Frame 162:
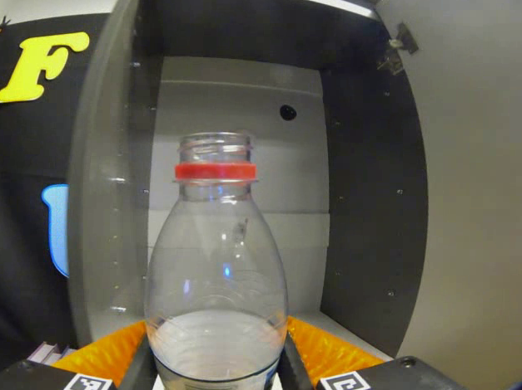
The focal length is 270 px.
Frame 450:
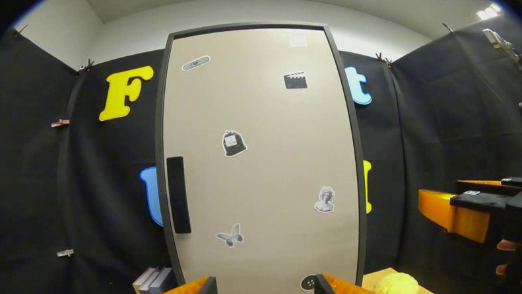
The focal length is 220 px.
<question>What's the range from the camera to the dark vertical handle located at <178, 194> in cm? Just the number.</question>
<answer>32.6</answer>
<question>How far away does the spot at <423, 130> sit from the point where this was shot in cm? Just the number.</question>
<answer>81.5</answer>
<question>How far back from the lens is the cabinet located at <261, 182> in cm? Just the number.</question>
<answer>36.1</answer>
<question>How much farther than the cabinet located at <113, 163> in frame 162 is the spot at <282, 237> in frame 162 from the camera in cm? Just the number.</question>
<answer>25.8</answer>
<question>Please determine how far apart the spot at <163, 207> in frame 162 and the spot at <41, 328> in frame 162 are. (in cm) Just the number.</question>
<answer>58.6</answer>
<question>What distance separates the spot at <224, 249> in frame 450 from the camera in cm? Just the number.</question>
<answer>33.9</answer>
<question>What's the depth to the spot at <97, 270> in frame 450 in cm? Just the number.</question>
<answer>62.9</answer>
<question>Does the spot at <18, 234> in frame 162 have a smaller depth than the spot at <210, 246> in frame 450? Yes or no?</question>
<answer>no</answer>
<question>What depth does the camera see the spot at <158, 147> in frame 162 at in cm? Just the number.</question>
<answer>45.4</answer>
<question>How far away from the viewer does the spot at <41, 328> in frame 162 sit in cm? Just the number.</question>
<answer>46.1</answer>
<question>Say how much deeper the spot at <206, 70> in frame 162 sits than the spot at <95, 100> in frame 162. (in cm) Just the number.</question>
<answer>31.1</answer>
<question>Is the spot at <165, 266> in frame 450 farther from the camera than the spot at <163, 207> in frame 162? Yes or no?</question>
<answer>yes</answer>
